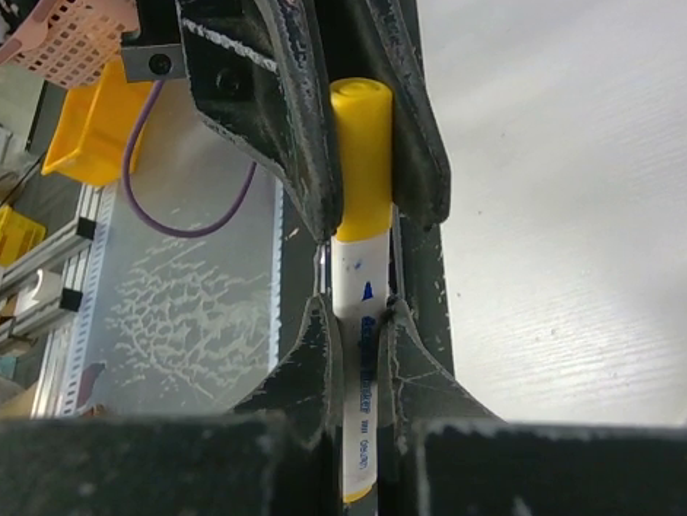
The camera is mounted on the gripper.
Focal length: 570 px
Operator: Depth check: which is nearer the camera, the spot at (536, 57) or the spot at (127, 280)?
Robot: spot at (536, 57)
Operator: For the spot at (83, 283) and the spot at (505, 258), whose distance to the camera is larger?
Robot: spot at (83, 283)
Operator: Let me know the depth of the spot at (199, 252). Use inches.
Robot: 24.0
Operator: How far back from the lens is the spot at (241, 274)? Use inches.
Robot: 21.5
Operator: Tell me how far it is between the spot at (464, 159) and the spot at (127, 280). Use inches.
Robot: 18.1
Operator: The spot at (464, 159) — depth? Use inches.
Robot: 16.3
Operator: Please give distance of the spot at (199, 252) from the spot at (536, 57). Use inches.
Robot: 15.1
